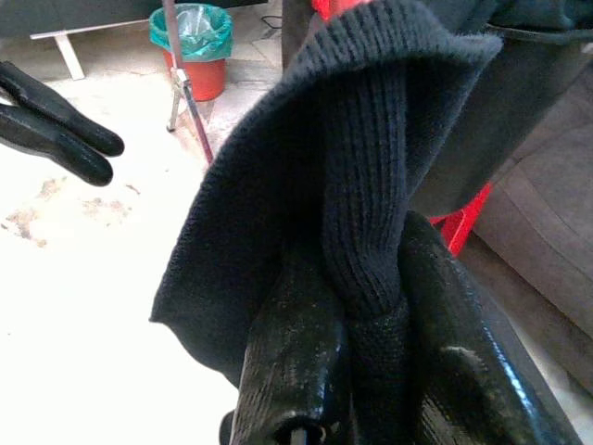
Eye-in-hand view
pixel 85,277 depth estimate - 0.85 m
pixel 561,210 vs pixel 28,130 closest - pixel 28,130
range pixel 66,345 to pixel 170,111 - 0.76 m
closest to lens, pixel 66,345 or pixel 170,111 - pixel 66,345
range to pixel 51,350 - 0.75 m
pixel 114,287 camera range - 0.84 m
